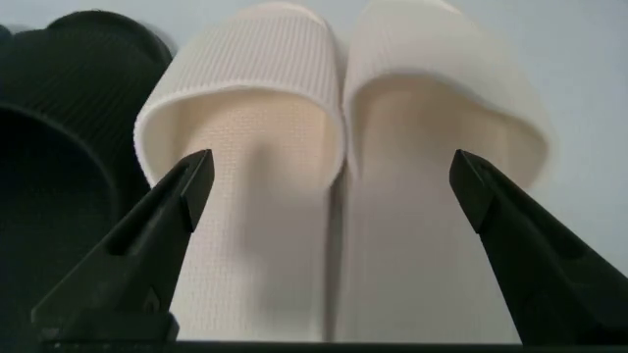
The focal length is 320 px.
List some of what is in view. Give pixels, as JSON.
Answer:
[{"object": "cream slippers", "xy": [285, 216]}]

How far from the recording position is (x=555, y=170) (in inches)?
7.88
